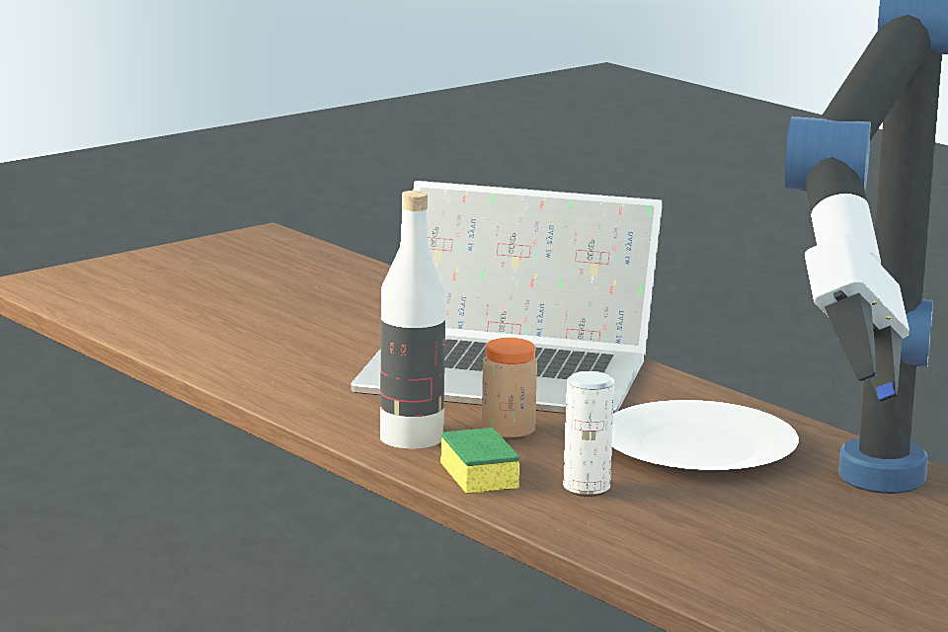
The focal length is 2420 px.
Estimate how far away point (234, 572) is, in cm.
465.5
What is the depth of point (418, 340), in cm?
281.0
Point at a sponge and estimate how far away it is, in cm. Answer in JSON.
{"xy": [480, 460], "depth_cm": 271.1}
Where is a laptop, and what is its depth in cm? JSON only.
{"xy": [539, 284], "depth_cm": 320.9}
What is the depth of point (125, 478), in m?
5.10
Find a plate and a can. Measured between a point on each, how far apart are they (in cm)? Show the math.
Plate: pixel (701, 434), depth ≈ 290.3 cm
Can: pixel (589, 434), depth ≈ 269.1 cm
Offset in the image plane ≈ 14.6 cm
Depth offset = 290.3 - 269.1 = 21.2 cm
Total distance = √(offset in the image plane² + depth offset²) = √(14.6² + 21.2²) = 25.7 cm
